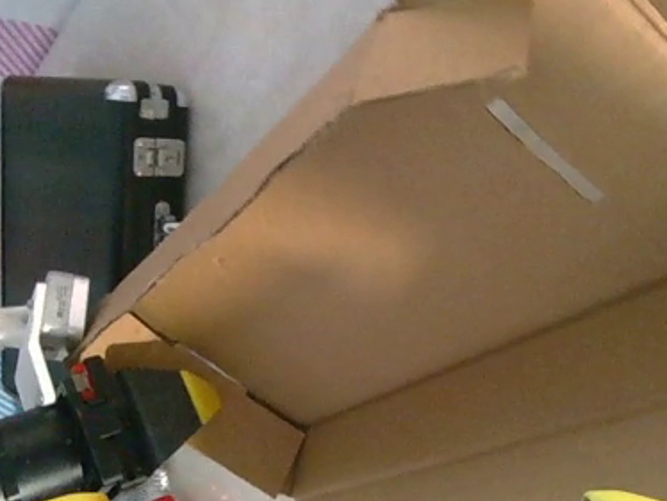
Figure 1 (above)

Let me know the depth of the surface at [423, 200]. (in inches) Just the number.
11.3

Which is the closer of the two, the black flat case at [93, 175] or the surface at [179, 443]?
surface at [179, 443]

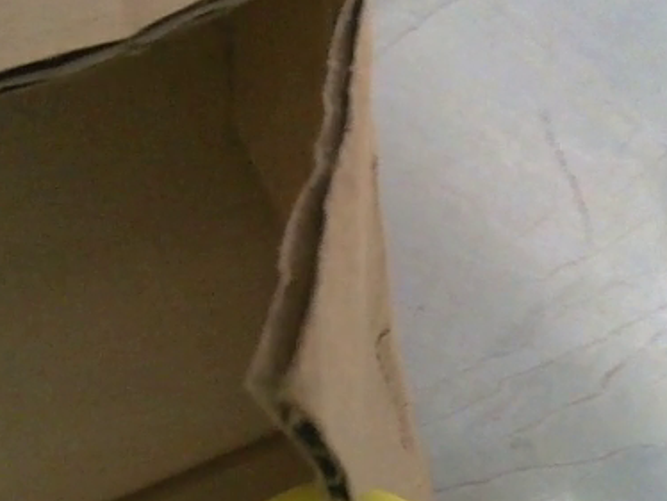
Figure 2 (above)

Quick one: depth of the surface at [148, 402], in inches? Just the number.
7.8

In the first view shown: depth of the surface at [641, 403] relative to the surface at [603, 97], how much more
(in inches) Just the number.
1.8

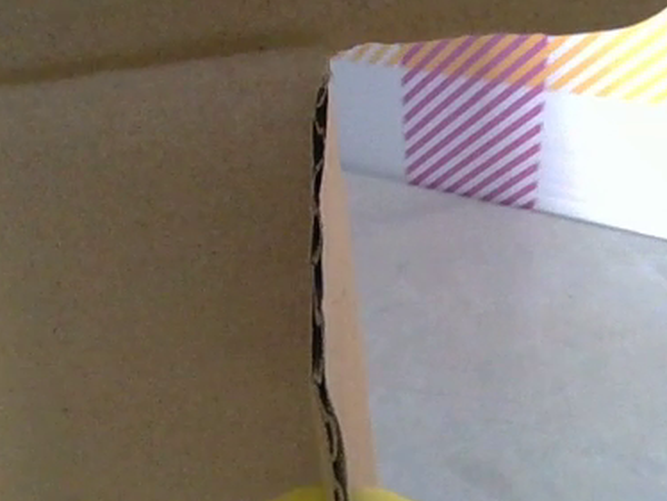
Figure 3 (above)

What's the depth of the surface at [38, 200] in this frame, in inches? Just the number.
4.4

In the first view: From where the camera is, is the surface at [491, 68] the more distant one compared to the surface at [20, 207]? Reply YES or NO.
NO

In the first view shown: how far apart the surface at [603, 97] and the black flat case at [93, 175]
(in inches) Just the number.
15.1

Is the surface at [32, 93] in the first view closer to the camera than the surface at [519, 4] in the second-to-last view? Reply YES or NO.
NO

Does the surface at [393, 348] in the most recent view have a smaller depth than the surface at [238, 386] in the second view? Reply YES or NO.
NO

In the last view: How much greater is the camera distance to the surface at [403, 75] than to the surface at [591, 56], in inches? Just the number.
2.7

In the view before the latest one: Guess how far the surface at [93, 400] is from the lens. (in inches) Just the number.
7.8

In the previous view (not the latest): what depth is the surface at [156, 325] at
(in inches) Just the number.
7.8

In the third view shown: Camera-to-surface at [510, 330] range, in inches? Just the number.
13.8

